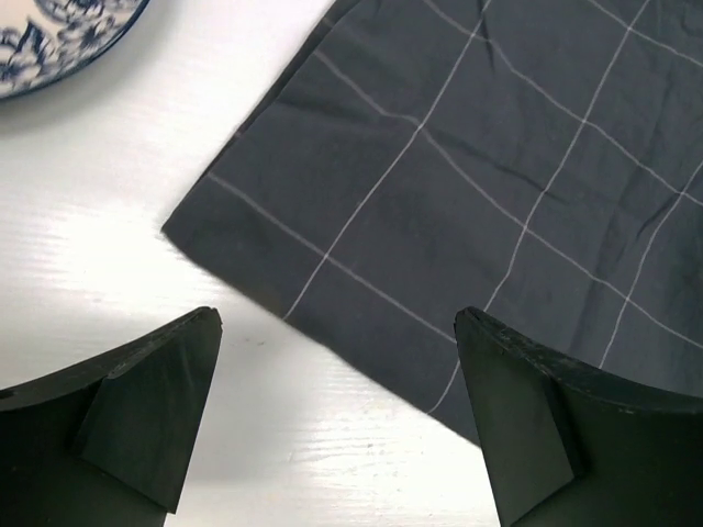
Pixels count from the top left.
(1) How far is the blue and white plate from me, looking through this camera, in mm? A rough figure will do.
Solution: 193
